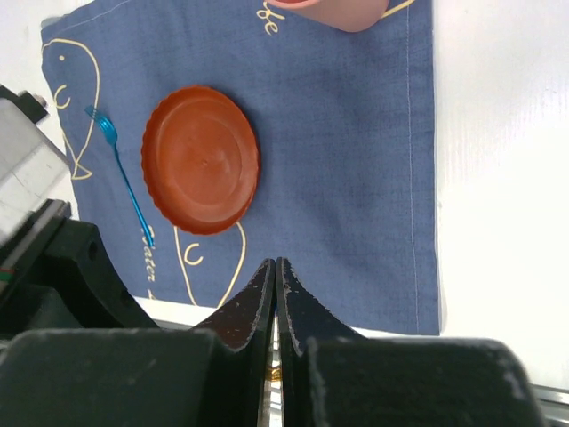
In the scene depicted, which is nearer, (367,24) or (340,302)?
(367,24)

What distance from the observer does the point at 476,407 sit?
0.099 feet

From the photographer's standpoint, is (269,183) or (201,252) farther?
(201,252)

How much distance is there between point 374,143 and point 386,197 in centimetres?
5.3

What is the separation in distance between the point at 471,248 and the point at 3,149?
33.8 centimetres

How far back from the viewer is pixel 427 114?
30.8 cm

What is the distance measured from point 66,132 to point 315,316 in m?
0.593

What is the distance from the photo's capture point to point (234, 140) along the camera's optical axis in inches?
15.82

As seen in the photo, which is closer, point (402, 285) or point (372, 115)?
point (372, 115)

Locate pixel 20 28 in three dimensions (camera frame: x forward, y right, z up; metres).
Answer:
(0.541, -0.414, 0.295)

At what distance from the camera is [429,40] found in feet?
0.967

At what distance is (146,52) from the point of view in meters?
0.434

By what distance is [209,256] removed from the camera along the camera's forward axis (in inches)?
18.09

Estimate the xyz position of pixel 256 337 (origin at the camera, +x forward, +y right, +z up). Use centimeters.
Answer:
(7.1, -0.6, -2.5)

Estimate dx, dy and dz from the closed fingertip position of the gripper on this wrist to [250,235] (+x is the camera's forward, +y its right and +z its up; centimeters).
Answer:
(27.4, -3.8, -0.3)

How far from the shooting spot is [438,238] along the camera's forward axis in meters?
0.329

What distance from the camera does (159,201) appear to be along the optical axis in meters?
0.451

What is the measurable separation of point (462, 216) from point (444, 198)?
2.2 centimetres

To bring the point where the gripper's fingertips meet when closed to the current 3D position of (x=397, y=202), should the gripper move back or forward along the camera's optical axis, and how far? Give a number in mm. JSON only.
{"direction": "forward", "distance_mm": 186}

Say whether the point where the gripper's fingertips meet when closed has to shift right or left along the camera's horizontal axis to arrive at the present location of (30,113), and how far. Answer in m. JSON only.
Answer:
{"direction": "left", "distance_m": 0.071}

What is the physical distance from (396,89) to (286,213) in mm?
168

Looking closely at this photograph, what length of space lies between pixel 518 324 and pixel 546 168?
0.141m

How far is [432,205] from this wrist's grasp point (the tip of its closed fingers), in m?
0.225

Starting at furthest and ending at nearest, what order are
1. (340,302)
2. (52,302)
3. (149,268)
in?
(149,268)
(340,302)
(52,302)

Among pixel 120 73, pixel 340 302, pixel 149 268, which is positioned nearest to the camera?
pixel 340 302

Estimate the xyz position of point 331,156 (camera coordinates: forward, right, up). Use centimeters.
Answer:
(35.7, 4.8, 6.2)

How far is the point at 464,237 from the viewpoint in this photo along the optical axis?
318 mm
